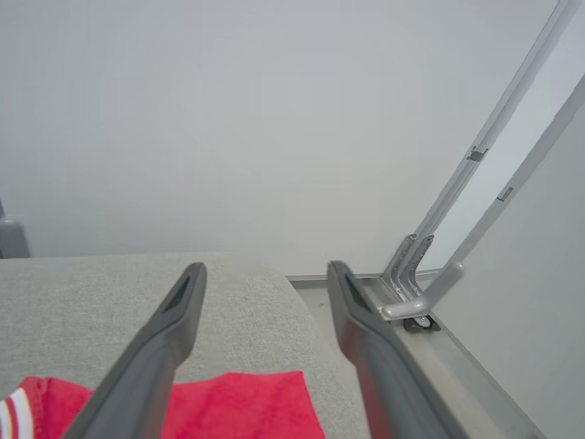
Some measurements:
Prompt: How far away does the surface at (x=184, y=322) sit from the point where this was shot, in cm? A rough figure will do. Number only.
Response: 8

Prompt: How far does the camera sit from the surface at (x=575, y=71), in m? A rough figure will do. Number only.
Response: 0.66

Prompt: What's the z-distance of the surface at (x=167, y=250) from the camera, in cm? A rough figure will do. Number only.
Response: 64

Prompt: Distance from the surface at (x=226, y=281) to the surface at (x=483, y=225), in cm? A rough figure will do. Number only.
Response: 67

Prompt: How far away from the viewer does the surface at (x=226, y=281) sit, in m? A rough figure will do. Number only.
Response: 0.35

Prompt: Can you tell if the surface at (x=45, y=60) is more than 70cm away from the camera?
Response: No

